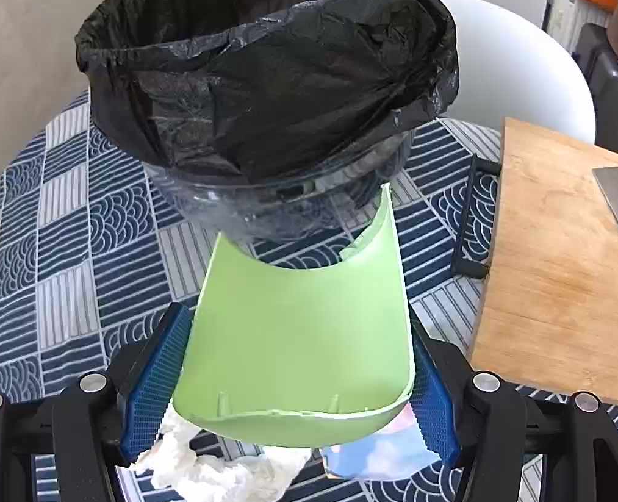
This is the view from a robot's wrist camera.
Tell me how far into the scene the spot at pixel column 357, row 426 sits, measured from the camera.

About 0.090 metres

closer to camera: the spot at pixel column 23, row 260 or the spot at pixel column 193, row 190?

The spot at pixel column 193, row 190

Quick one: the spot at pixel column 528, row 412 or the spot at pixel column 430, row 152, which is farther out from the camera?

The spot at pixel column 430, row 152

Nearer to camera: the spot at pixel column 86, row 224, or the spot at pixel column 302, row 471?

The spot at pixel column 302, row 471

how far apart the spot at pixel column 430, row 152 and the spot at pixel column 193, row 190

About 0.226 metres

